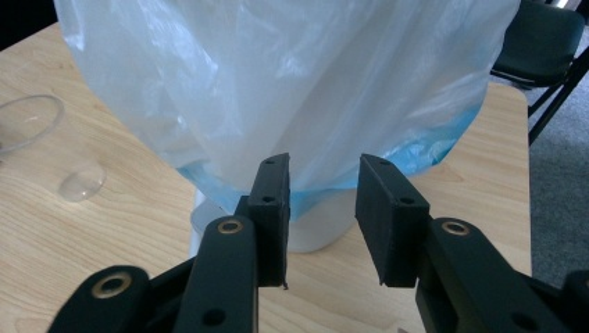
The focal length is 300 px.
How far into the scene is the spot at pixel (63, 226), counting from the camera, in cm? approx. 29.8 cm
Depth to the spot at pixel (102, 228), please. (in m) approx. 0.296 m
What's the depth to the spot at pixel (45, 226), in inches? approx. 11.8 in
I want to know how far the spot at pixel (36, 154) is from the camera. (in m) approx. 0.256 m
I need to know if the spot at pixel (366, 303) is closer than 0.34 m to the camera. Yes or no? yes
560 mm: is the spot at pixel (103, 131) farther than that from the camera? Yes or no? no
